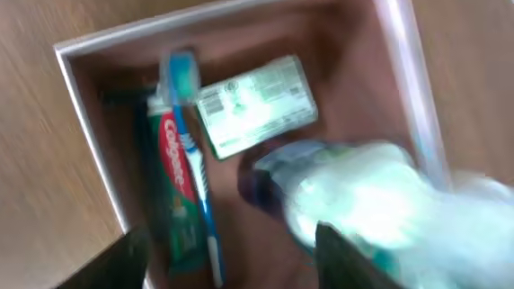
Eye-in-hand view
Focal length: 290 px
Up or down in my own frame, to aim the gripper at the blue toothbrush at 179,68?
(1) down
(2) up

2

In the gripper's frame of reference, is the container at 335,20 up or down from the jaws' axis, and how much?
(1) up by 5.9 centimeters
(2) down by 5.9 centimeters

1

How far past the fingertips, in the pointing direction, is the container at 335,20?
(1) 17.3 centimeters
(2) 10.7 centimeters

1

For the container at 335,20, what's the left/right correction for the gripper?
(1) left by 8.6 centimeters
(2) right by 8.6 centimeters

2

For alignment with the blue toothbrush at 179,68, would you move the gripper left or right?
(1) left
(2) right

1

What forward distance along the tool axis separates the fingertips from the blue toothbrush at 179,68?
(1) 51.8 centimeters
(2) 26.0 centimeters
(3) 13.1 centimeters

3

